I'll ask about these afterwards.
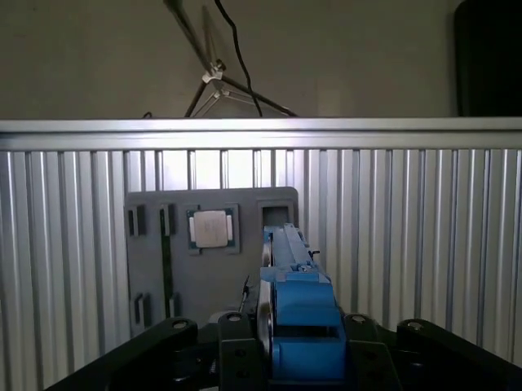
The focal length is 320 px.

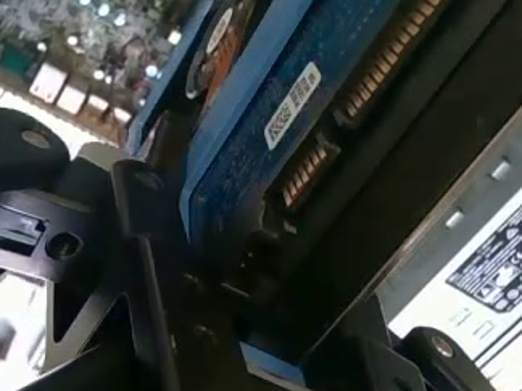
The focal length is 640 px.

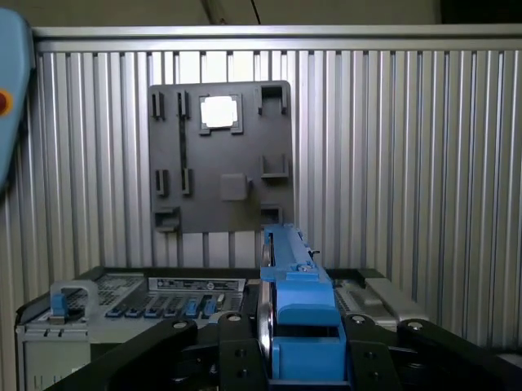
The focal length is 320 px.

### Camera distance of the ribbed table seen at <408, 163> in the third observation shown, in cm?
47.4 cm

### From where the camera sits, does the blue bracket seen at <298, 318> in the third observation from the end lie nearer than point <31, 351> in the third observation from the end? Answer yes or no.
Yes

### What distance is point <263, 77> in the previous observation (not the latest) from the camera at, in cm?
11.6 cm

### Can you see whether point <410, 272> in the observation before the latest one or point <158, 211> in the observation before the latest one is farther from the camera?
Point <410, 272> in the observation before the latest one

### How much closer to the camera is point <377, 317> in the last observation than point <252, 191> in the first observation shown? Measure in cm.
5.3 cm

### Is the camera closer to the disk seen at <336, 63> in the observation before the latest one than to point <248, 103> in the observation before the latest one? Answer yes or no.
Yes

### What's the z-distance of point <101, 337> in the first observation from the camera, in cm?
39.8 cm

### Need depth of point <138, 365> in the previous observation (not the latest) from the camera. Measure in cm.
7.8 cm

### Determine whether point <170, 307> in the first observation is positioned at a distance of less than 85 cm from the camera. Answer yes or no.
Yes

